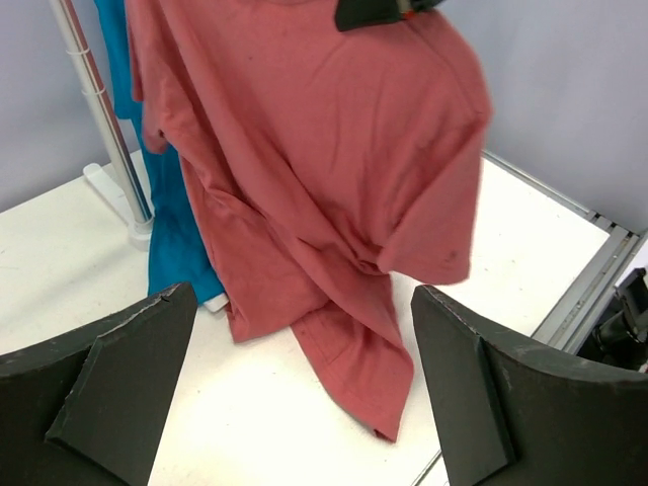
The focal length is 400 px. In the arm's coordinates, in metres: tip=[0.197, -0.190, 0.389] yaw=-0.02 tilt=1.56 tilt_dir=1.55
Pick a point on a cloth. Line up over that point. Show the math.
Cloth: pixel (329, 144)
Spot straight below the gripper: (289, 472)
Error right in the picture ~ 0.023 m
Error up in the picture ~ 0.237 m
Picture right, in the arm's axes = (cos(yaw), sin(yaw)) = (cos(-0.02), sin(-0.02)) = (1.000, -0.020)
Picture up, in the arm's axes = (-sin(yaw), cos(yaw)) = (0.020, 1.000)
Move = error right * picture right + error up * picture up = 0.023 * (1.000, -0.020) + 0.237 * (0.020, 1.000) = (0.028, 0.237) m
Goal = tip + move = (0.197, -0.190) + (0.028, 0.237) = (0.225, 0.047) m
Length of the move = sqrt(0.028**2 + 0.237**2) = 0.239 m
Already lined up (within 0.02 m)? 0.239 >= 0.02, so no
